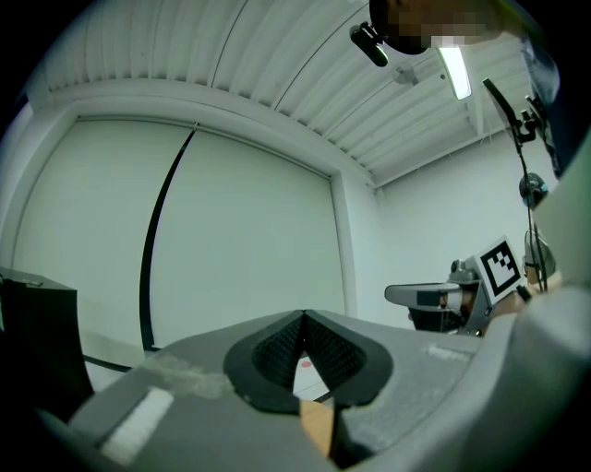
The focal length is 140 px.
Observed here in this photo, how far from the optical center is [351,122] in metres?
1.236

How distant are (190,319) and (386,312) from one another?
6.802ft

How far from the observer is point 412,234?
5.436ft

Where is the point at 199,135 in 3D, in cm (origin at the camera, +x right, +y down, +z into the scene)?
(-92.1, -96.0, 97.2)

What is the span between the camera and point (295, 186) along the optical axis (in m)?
1.411

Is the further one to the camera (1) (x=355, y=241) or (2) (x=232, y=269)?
(1) (x=355, y=241)

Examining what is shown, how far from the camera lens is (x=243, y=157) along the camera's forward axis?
3.847ft

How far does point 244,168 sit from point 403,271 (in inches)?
93.03

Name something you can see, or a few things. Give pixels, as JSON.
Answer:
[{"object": "table", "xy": [316, 427]}]

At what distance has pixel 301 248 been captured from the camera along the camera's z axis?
126.8 centimetres

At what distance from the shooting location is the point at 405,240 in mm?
1719

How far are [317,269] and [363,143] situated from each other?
168.1 centimetres

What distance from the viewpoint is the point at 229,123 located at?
39.74 inches

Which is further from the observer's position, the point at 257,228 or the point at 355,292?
the point at 355,292

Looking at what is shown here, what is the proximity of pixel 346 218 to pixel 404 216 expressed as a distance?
109.6 cm

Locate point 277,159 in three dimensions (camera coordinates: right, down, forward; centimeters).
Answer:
(-20.8, -84.0, 137.7)

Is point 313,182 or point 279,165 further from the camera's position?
point 313,182

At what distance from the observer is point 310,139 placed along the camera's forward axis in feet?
4.468
